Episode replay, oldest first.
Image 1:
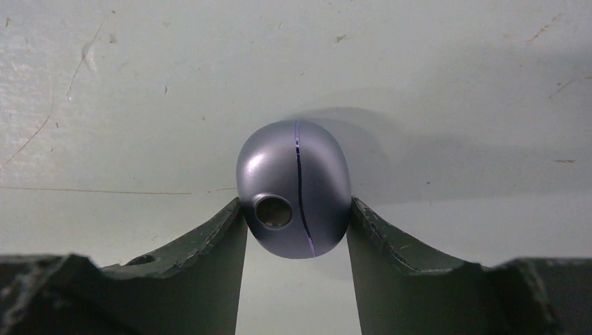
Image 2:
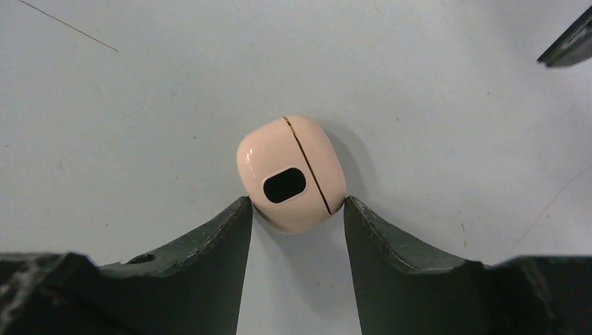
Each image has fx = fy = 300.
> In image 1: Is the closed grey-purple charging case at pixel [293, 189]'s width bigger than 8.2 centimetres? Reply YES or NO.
NO
